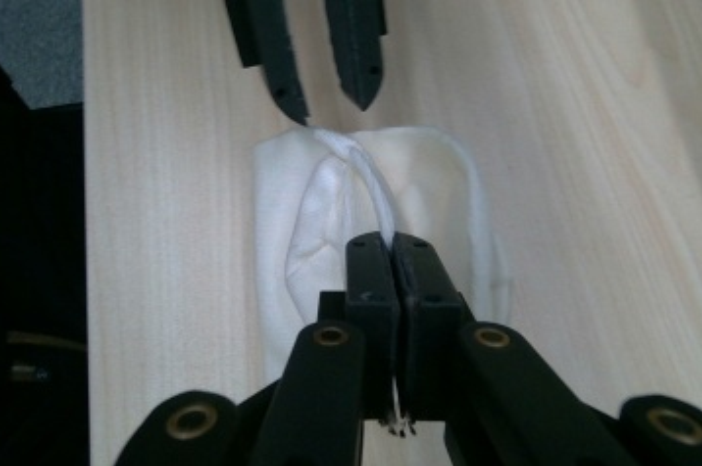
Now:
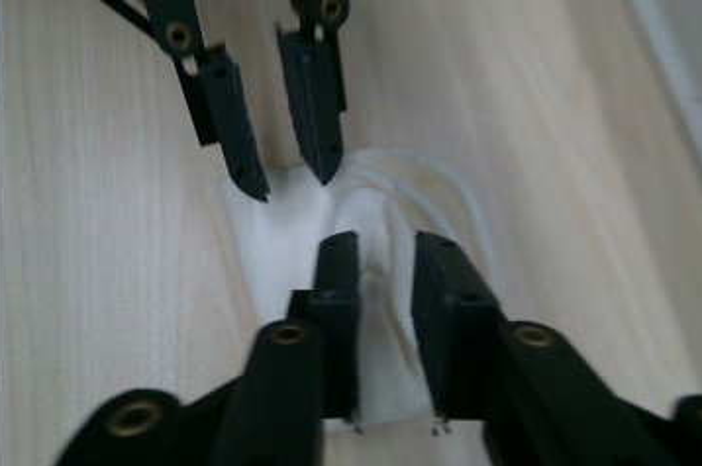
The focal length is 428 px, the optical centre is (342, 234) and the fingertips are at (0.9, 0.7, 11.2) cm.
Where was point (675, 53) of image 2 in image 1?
out of view
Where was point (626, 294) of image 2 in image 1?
[690, 280]
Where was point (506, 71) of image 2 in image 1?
[565, 55]
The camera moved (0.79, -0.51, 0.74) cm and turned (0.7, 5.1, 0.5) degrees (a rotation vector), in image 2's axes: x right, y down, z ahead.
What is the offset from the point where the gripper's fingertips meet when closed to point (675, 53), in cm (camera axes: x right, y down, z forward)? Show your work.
Match in image 1: out of view, so can't triangulate
Depth by eye ≈ 19.0 cm
Right of the camera = (x − centre x) × depth ÷ focal length = (675 − 342) × 19.0 ÷ 428 = 14.8 cm
Down from the camera = (y − centre y) × depth ÷ focal length = (53 − 234) × 19.0 ÷ 428 = -8.0 cm
Offset = (right, down, depth) − fingertips = (14.8, -8.0, 19.0) − (0.9, 0.7, 11.2) = (13.9, -8.7, 7.8) cm
Would the fingertips close on that exact spot? no
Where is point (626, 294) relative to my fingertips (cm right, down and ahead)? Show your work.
Match in image 1: (690, 280)
Lens distortion: small
Without the rotation = (690, 280) rotated by (-0.7, -5.1, -0.5) degrees = (632, 279)
Shift in y = 279 − 294 = -15 px
Pixels from centre = 279 − 234 = 45 px
Depth = (focal length × move down − pixels from centre × move ahead) ÷ shift = (428 × (-0.51) − 45 × 0.74) ÷ (-15) = (-218.28 − 33.3) ÷ (-15) = -251.58 ÷ (-15) = 16.8 cm
Right of the camera = (x − centre x) × depth ÷ focal length = (626 − 342) × 16.8 ÷ 428 = 11.1 cm
Down from the camera = (y − centre y) × depth ÷ focal length = (294 − 234) × 16.8 ÷ 428 = 2.4 cm
Offset = (right, down, depth) − fingertips = (11.1, 2.4, 16.8) − (0.9, 0.7, 11.2) = (10.2, 1.7, 5.6) cm
Would the fingertips close on that exact spot? no
